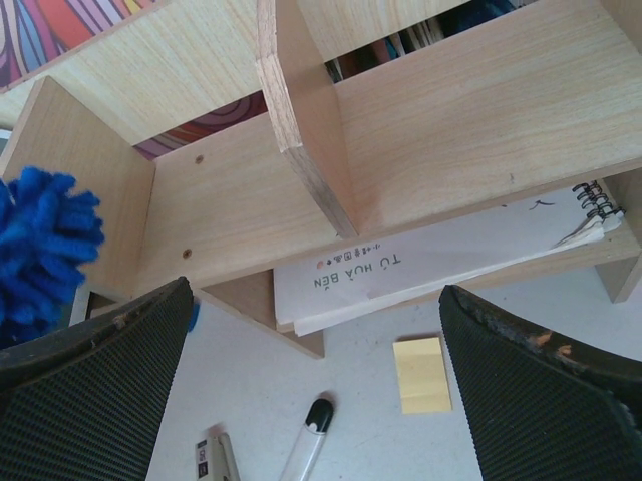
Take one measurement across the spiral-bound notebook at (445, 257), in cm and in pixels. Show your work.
Actual size ~ 29.6 cm
Opposite edges: (276, 305), (616, 209)
Apparent size = sqrt((616 - 276)**2 + (305 - 209)**2) = 353 px
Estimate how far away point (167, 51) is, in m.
0.28
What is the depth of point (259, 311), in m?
0.37
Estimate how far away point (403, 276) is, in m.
0.34
